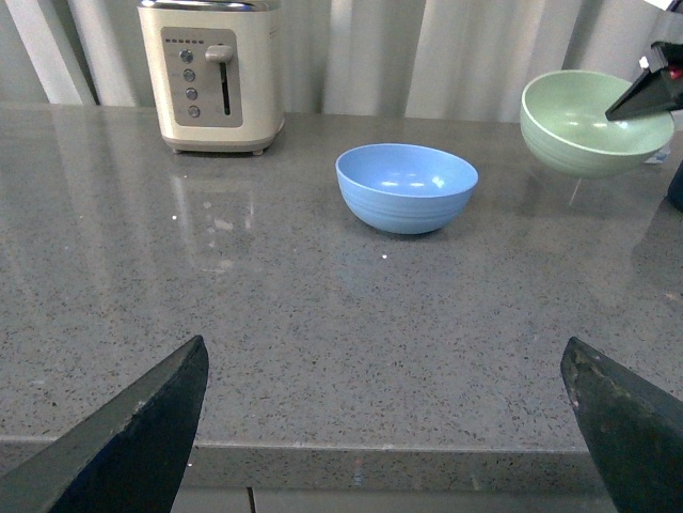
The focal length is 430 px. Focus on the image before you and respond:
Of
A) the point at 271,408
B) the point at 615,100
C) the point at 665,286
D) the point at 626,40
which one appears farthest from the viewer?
the point at 626,40

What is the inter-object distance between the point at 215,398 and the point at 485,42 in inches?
29.61

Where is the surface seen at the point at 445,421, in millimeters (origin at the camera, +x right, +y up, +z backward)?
(58, -88, -235)

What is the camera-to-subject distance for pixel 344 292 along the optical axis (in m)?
0.332

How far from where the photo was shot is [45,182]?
490mm

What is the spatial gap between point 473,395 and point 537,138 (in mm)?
310

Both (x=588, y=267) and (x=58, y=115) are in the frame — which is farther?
(x=58, y=115)

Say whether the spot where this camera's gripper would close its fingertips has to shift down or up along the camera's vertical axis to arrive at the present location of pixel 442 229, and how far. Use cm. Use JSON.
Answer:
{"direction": "up", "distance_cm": 5.5}

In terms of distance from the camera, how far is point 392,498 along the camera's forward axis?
0.236 m

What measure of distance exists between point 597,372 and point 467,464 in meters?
0.161

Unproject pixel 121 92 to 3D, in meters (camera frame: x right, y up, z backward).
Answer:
(-0.405, 0.313, -0.776)

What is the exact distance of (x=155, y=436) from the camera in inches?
3.00

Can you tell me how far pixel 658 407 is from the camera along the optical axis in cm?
7.5

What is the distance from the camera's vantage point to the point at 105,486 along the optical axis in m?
0.064

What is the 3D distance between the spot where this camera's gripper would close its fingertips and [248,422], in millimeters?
156

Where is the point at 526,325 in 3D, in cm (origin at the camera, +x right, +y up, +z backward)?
(13.5, -4.6, -30.9)

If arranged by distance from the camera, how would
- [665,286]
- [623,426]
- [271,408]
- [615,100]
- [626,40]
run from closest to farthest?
[623,426], [271,408], [665,286], [615,100], [626,40]

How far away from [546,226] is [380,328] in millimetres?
253

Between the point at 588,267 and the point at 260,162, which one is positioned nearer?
the point at 588,267

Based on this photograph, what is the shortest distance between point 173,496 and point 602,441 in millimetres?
88

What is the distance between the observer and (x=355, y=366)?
0.268 metres

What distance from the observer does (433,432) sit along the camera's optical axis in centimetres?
22.9

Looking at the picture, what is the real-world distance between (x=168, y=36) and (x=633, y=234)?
0.552 meters

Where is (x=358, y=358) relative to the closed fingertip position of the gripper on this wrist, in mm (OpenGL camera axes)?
(2, -40, -171)

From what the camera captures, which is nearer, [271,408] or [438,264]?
[271,408]

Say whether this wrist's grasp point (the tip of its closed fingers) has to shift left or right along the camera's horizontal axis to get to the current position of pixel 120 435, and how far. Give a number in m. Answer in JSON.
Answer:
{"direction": "left", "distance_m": 0.044}

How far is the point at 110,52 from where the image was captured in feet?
2.418
